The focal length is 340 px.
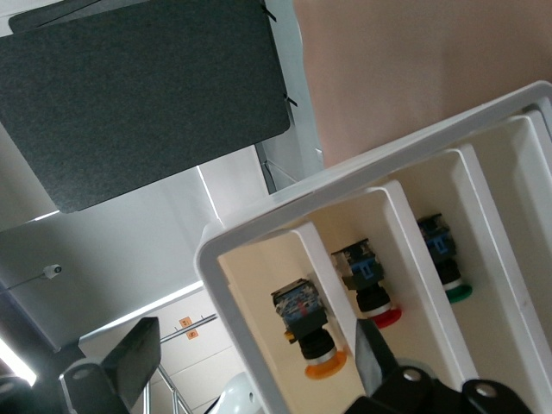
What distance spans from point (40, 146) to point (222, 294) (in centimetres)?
267.1

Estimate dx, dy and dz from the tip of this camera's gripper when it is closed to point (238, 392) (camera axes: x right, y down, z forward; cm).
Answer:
(-6.4, 27.2, 44.8)

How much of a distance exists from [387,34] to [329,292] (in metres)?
0.338

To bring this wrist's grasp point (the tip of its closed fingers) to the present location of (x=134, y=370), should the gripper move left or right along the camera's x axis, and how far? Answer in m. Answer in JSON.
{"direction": "left", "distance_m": 0.044}

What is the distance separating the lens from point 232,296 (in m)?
0.197

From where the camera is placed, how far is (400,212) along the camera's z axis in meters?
0.228

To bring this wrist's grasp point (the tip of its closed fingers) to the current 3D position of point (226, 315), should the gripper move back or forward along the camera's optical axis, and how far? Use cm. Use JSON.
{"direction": "forward", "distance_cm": 3.1}

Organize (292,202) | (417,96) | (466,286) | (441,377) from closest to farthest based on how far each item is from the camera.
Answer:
(292,202)
(441,377)
(466,286)
(417,96)

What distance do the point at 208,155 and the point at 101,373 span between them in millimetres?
2743

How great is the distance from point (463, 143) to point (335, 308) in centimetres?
15.8

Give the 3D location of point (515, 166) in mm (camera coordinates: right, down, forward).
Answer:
(198, -37, 278)

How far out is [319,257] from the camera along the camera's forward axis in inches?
8.34

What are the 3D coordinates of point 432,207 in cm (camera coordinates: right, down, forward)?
(14.1, -0.3, 30.6)

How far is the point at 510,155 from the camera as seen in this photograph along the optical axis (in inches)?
10.86

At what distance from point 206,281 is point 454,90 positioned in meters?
0.315

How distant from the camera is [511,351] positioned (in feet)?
0.938

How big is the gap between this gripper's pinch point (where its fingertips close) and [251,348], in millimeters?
41

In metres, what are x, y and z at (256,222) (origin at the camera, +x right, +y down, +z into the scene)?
(-0.013, 0.007, 0.196)

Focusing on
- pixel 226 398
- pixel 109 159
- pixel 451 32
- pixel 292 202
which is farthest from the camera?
pixel 109 159

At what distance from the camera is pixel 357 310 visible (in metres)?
0.314

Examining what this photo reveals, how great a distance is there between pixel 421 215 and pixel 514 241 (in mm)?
82

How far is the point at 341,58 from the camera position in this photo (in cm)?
50.3

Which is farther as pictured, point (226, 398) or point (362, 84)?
point (226, 398)

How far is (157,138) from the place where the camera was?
2546mm

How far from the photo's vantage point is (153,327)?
0.143 m

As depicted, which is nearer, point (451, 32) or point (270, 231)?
point (270, 231)
